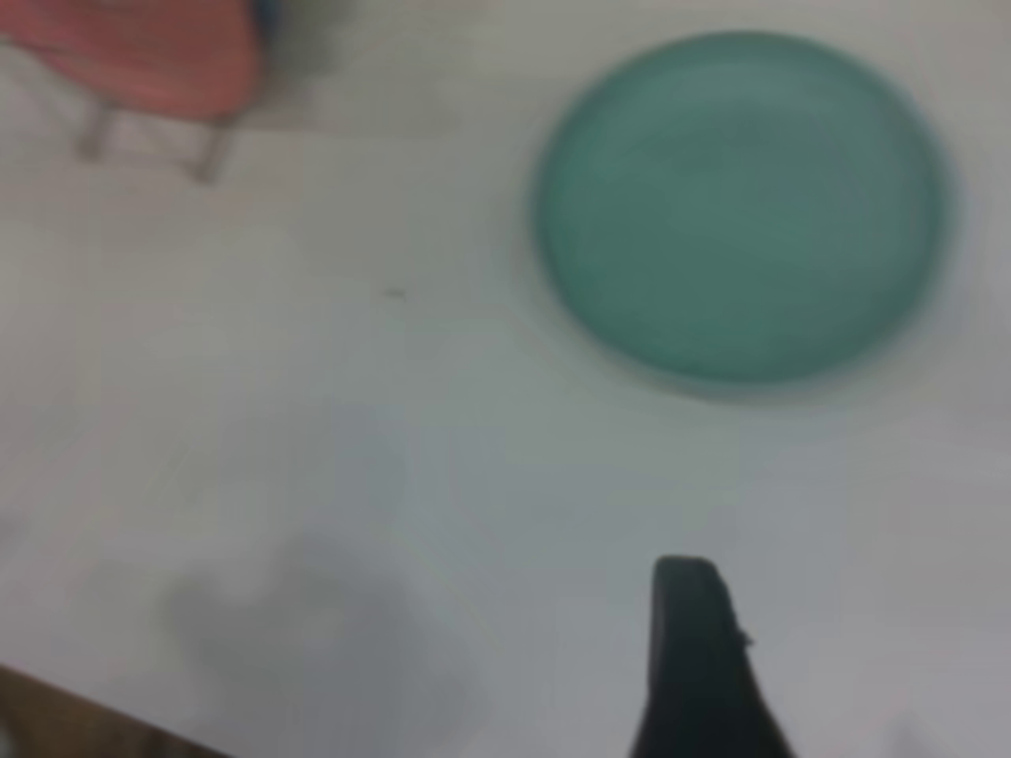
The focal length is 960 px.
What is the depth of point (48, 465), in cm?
51.5
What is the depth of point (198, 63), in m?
0.55
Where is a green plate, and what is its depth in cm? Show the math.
Location: (743, 209)
Edges: (536, 207), (947, 207)
Apparent span = 947 − 536 = 411 px
Physical span ≈ 19.9 cm
Depth = focal length × physical span / apparent span = 960 × 19.9 / 411 = 46.5 cm
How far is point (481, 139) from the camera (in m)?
0.54
